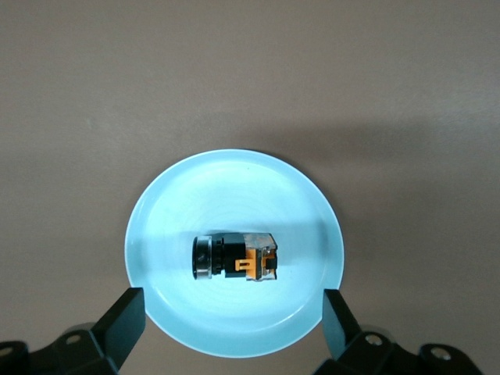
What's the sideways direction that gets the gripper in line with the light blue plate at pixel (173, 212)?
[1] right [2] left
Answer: [2] left
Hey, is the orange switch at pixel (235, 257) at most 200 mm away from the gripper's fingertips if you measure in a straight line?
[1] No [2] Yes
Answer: [2] Yes
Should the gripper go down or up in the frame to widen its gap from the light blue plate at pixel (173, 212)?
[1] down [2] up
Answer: [1] down
